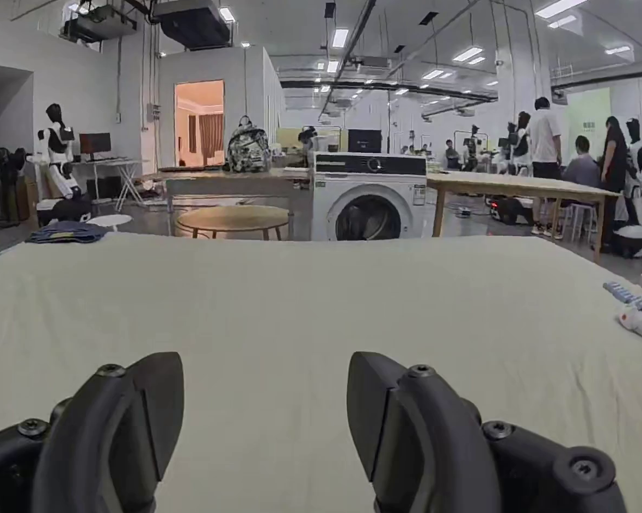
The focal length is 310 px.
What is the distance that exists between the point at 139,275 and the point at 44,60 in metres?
5.399

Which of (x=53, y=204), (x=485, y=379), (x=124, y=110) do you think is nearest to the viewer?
(x=485, y=379)

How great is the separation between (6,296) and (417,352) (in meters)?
0.835

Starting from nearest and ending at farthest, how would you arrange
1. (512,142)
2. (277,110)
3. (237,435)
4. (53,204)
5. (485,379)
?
1. (237,435)
2. (485,379)
3. (53,204)
4. (512,142)
5. (277,110)

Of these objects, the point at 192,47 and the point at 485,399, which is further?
the point at 192,47

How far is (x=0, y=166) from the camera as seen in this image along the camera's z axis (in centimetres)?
260.8

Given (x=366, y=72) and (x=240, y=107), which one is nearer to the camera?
(x=240, y=107)

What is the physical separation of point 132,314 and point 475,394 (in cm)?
59.4

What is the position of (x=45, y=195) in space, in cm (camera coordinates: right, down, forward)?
(-426.9, -84.6, 345.8)

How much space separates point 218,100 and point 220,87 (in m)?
0.301

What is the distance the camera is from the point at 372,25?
7498mm

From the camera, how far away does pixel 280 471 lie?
279mm

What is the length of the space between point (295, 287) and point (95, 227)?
2.673 ft

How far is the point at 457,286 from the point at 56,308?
896mm

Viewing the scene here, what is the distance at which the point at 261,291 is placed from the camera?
2.213 feet

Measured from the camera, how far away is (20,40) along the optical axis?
217.8 cm

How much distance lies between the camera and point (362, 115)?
25.452ft

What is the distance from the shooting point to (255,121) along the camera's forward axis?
590.3cm

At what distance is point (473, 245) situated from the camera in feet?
3.435

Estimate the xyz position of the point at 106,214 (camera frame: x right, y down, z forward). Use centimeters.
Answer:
(-313.6, -56.3, 378.6)

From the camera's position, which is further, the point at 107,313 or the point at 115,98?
the point at 115,98

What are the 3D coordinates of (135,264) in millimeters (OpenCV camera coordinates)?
(-491, 32, 728)

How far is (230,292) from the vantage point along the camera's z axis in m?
0.655
